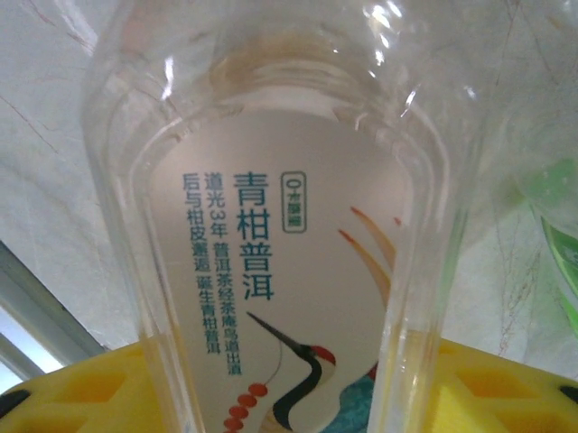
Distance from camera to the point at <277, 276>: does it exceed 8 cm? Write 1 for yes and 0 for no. 0
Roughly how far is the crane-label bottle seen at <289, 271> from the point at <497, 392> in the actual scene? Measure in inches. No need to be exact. approx. 2 in
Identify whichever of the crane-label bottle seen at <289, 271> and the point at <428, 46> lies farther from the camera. the point at <428, 46>
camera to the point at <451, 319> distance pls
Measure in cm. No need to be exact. approx. 13 cm
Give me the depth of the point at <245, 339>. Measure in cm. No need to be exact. approx. 6 cm
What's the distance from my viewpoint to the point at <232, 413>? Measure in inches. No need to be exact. approx. 3 in
